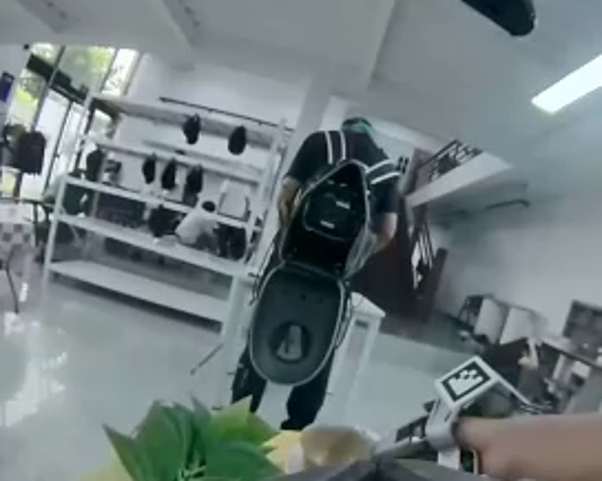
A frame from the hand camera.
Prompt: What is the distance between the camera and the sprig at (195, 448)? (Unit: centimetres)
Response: Looks like 29.8 centimetres.

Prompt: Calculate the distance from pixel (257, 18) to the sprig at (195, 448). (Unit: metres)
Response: approx 3.542 metres

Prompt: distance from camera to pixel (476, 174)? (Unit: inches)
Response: About 172.6 inches from the camera.

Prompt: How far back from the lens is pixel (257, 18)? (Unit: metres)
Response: Looks like 2.985 metres.

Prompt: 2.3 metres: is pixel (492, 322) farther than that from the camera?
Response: Yes

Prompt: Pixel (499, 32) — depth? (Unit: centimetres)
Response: Roughly 202.5 centimetres.

